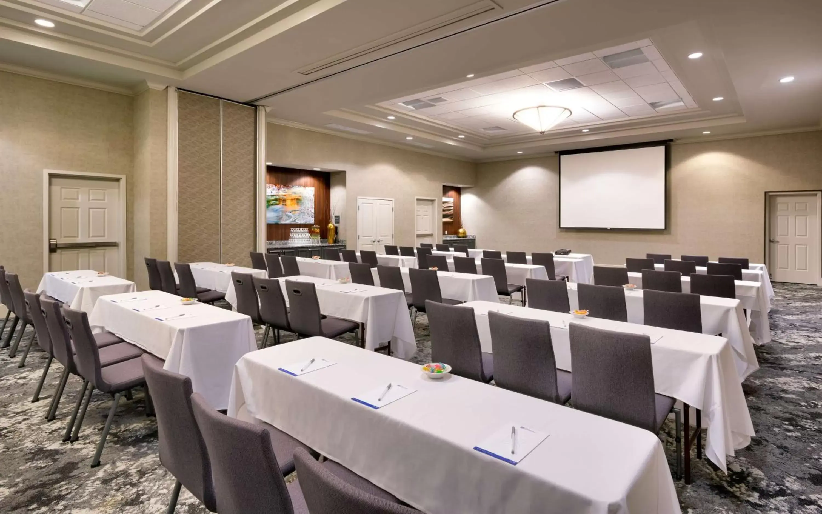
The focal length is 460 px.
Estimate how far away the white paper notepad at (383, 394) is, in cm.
184.5
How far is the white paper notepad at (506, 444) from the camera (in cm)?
146.5
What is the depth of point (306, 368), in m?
2.195
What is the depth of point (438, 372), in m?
2.066
